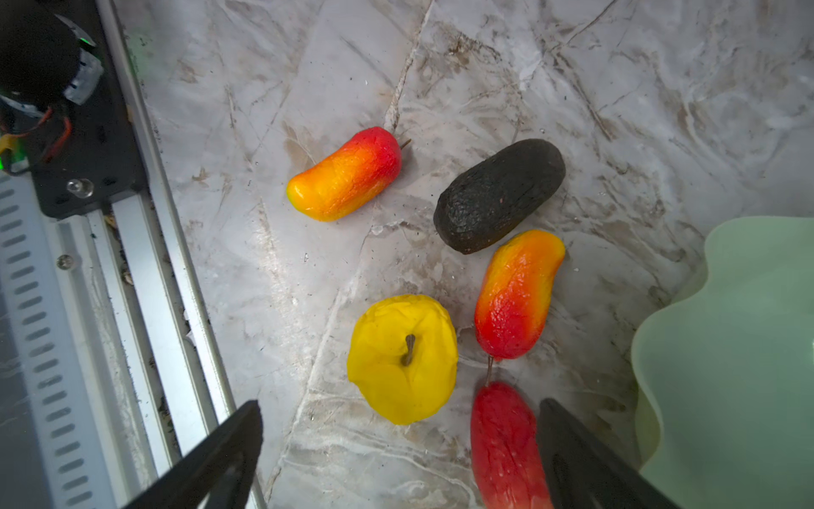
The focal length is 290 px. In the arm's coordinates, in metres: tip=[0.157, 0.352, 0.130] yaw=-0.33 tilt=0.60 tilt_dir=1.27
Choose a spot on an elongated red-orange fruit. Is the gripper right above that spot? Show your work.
Elongated red-orange fruit: at (354, 174)
Going straight down, the gripper lands at: (400, 371)
Offset right in the image ≈ -0.029 m
Offset up in the image ≈ 0.106 m
Image right, in the arm's axes = (cos(yaw), sin(yaw)) = (cos(-0.33), sin(-0.33)) = (0.946, -0.324)
Image up, in the arm's axes = (-sin(yaw), cos(yaw)) = (0.324, 0.946)
Move = offset right * image right + offset up * image up = -0.029 * (0.946, -0.324) + 0.106 * (0.324, 0.946) = (0.007, 0.110) m
Target = tip + move = (0.157, 0.352) + (0.007, 0.110) = (0.164, 0.462) m
Distance to move = sqrt(0.007^2 + 0.110^2) = 0.110 m
Lined up (within 0.02 m)? 0.110 >= 0.02, so no
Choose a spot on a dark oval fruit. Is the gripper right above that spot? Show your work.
Dark oval fruit: at (501, 189)
Going straight down, the gripper lands at: (400, 371)
Offset right in the image ≈ 0.060 m
Offset up in the image ≈ 0.094 m
Image right, in the arm's axes = (cos(yaw), sin(yaw)) = (cos(-0.33), sin(-0.33)) = (0.946, -0.324)
Image up, in the arm's axes = (-sin(yaw), cos(yaw)) = (0.324, 0.946)
Move = offset right * image right + offset up * image up = 0.060 * (0.946, -0.324) + 0.094 * (0.324, 0.946) = (0.087, 0.069) m
Target = tip + move = (0.157, 0.352) + (0.087, 0.069) = (0.244, 0.421) m
Distance to move = sqrt(0.087^2 + 0.069^2) = 0.111 m
Lined up (within 0.02 m)? 0.111 >= 0.02, so no
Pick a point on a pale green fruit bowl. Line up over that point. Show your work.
Pale green fruit bowl: at (722, 352)
Going straight down, the gripper lands at: (400, 371)
Offset right in the image ≈ 0.231 m
Offset up in the image ≈ -0.003 m
Image right, in the arm's axes = (cos(yaw), sin(yaw)) = (cos(-0.33), sin(-0.33)) = (0.946, -0.324)
Image up, in the arm's axes = (-sin(yaw), cos(yaw)) = (0.324, 0.946)
Move = offset right * image right + offset up * image up = 0.231 * (0.946, -0.324) + (-0.003) * (0.324, 0.946) = (0.218, -0.078) m
Target = tip + move = (0.157, 0.352) + (0.218, -0.078) = (0.375, 0.274) m
Distance to move = sqrt(0.218^2 + (-0.078)^2) = 0.232 m
Lined up already (within 0.02 m)? 0.232 >= 0.02, so no
